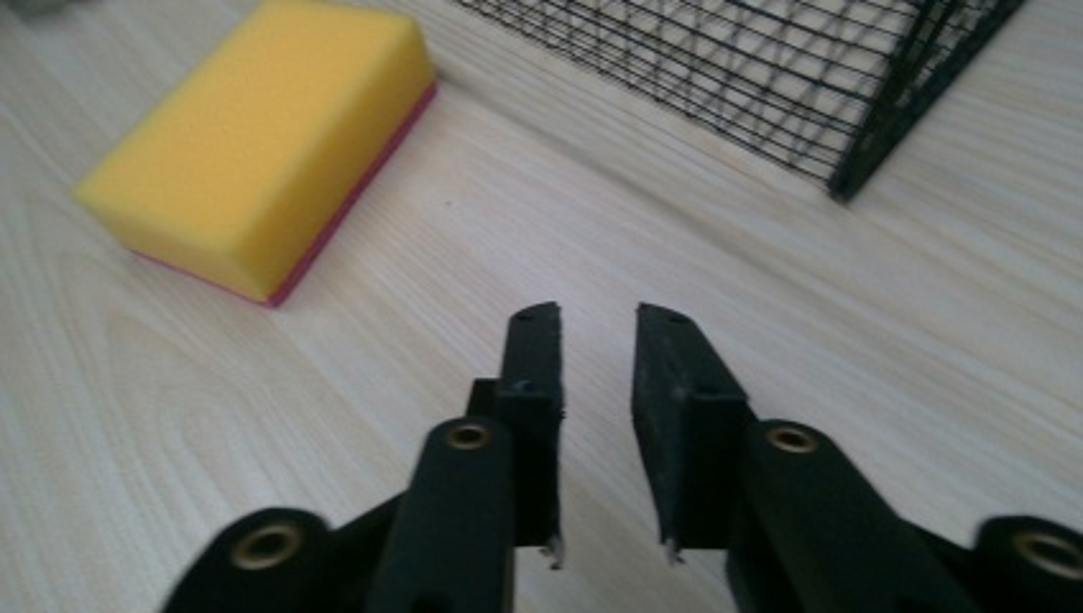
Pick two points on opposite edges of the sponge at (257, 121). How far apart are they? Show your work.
Physical size ≈ 7.4 cm
Endpoints: (201, 65), (347, 211)
Size in pixels = √((347 − 201)² + (211 − 65)²) = 206 px
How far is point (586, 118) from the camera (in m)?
0.203
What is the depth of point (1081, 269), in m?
0.151
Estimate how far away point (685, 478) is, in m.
0.075
